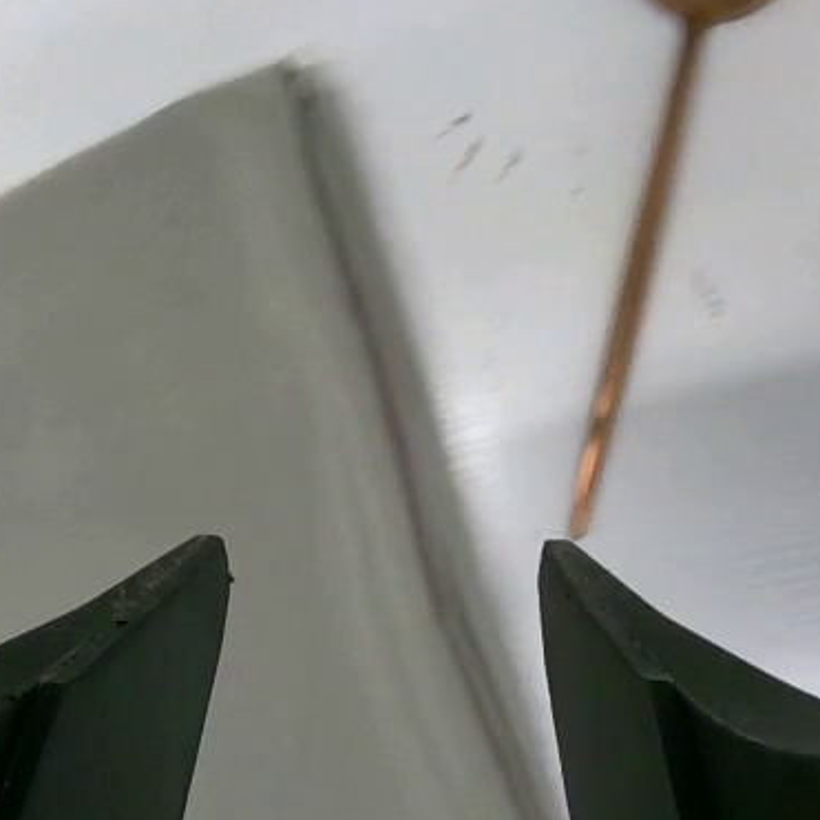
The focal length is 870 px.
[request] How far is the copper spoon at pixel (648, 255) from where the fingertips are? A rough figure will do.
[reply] 17 centimeters
